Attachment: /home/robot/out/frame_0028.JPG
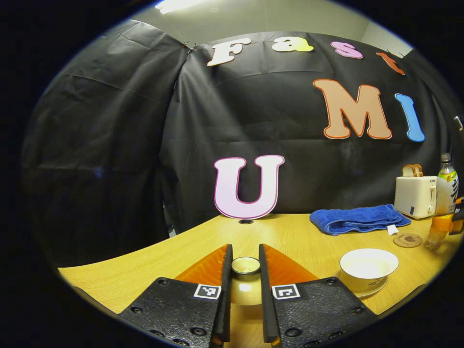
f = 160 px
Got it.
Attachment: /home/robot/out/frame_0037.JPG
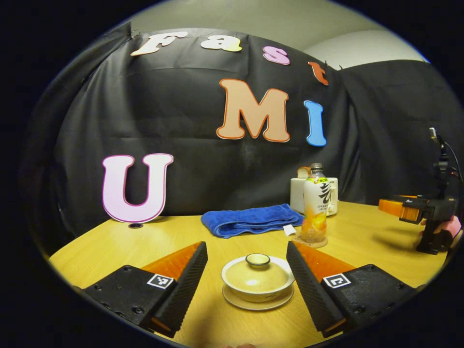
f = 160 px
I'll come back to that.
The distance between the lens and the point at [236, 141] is 70.7 cm.
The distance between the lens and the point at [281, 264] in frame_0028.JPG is 9.3 cm.
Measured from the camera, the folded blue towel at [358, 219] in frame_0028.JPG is 31.9 cm away.
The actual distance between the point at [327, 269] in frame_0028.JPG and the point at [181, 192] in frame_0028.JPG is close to 75.7 cm.
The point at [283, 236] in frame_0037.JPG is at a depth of 37.6 cm.
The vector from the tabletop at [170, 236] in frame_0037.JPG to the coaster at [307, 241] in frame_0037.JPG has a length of 37.8 cm.
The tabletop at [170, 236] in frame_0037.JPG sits 39.7 cm from the camera.
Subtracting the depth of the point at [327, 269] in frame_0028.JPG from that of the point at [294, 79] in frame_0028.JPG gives 39.1 cm.
